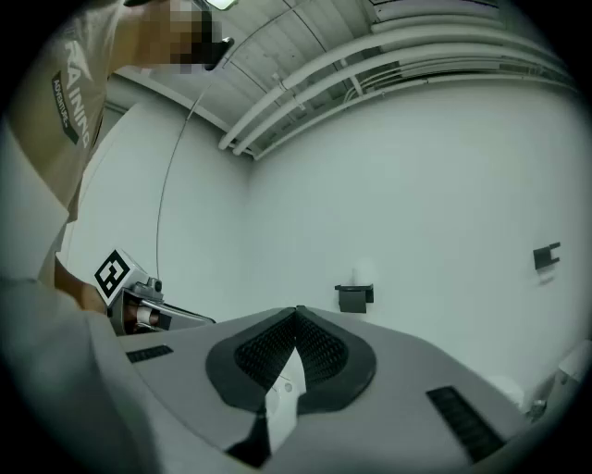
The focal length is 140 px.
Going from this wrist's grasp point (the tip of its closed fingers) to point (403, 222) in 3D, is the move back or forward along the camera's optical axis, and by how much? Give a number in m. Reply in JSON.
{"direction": "forward", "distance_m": 0.498}

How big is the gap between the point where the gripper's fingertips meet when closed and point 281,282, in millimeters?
934

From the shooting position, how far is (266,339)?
7.3 centimetres

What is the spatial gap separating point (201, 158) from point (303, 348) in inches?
66.62

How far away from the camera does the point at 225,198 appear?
1.331 meters

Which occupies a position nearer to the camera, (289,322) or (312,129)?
(289,322)

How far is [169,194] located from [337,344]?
1.420m

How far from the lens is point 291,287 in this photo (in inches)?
36.40

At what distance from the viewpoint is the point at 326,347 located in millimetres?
68

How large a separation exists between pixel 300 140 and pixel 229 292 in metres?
1.627

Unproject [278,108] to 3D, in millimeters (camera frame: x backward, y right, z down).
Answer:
(-981, -162, -1126)

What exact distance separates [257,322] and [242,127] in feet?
5.276

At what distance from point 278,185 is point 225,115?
1069 mm

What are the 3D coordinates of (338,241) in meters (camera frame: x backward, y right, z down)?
(-0.804, 0.241, 0.031)

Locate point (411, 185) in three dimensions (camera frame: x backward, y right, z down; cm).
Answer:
(-60.5, 61.2, -27.0)

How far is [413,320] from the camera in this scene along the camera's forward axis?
473 millimetres

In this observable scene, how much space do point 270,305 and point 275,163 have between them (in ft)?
4.512

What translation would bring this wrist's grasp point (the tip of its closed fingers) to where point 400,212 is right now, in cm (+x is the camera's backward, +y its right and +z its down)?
(-51.5, 54.3, -17.4)

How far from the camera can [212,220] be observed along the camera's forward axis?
1178 millimetres

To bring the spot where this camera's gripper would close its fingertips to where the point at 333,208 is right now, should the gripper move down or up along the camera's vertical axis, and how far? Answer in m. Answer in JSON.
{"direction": "up", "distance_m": 0.227}

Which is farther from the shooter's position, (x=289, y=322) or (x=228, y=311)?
(x=228, y=311)

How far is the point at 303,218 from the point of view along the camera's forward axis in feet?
3.278

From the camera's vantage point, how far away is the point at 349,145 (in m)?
0.896

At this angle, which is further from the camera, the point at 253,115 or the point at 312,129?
the point at 312,129

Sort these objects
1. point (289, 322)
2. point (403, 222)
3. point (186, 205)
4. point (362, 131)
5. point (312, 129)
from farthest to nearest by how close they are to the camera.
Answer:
point (312, 129) → point (186, 205) → point (362, 131) → point (403, 222) → point (289, 322)

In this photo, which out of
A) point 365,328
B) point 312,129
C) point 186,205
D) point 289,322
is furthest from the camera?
point 312,129

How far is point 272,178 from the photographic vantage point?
4.439 feet
